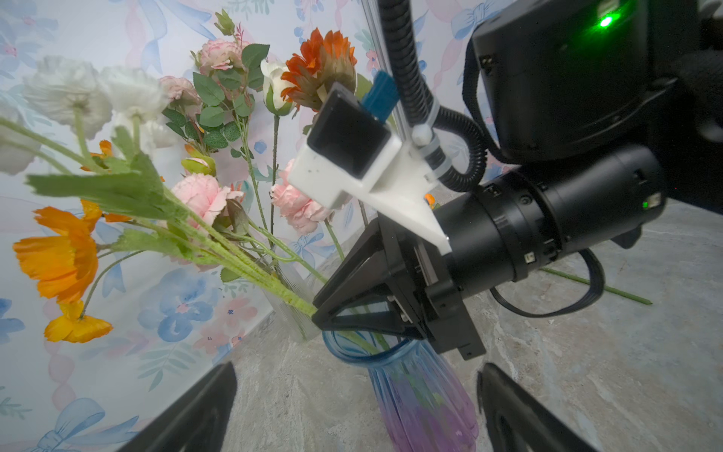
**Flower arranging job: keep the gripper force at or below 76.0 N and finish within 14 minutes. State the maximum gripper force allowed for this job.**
76.0 N

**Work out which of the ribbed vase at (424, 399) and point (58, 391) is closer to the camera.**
ribbed vase at (424, 399)

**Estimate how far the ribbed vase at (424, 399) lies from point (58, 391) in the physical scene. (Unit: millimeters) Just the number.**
637

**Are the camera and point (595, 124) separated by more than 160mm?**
no

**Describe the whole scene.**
A black robotic gripper holds green stems at the mouth of a tinted, ribbed vase on a grey, stone-look surface. Orange, pink and white flowers fill the left and middle of the view. Behind them is a pale backdrop printed with flowers and ribbon bows.

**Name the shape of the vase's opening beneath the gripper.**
Round

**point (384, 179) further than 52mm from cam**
yes

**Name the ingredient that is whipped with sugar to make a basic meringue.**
Egg whites

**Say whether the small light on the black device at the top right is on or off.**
The light is on, glowing green.

